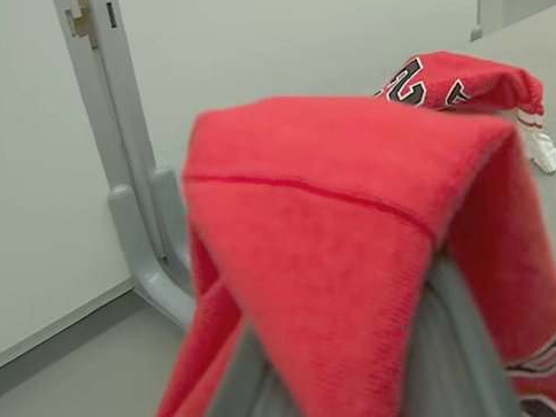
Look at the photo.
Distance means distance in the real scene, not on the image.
> How far is the point at 325,79 from the point at 84,140?
47.0 centimeters.
> So how far away from us is the point at 122,9 in this picture?
78.0 centimeters.
> Which one is closer up, the point at 146,70 or the point at 492,78?
The point at 492,78.
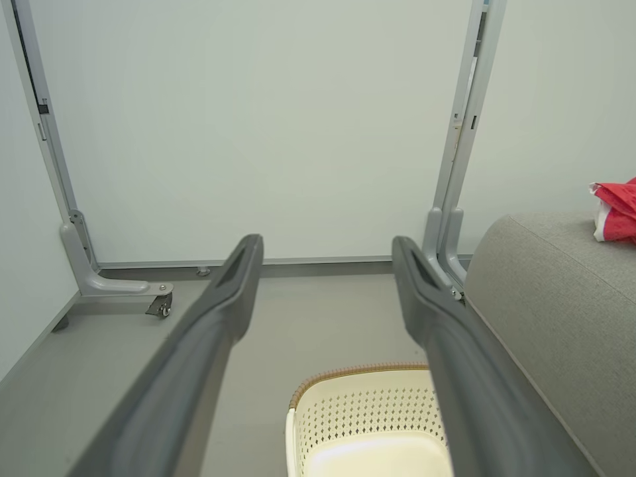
> How far is the point at 267,189 from the point at 72,215?
49.9 centimeters.
> So how far away from us is the point at 158,24 in this picture?
65.3 centimeters.
> Which one is closer up, the point at 603,246 or the point at 267,189?
The point at 603,246.
